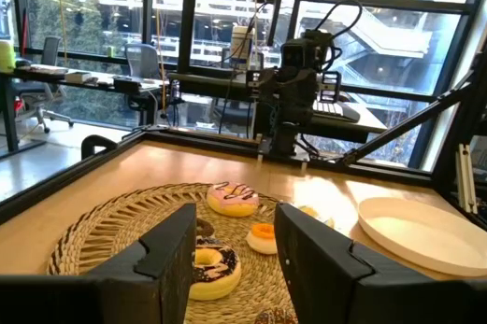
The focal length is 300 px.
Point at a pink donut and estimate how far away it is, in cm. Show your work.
Pixel: (233, 199)
Endpoints: (207, 197), (259, 202)
Size in the image = √((259 − 207)² + (202 − 197)²) = 52 px
True size ≈ 8.6 cm
Distance = focal length × true size / size in the image = 300 × 8.6 / 52 = 49.6 cm
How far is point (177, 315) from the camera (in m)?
0.07
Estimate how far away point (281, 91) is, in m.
0.62
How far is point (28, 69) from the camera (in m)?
2.26
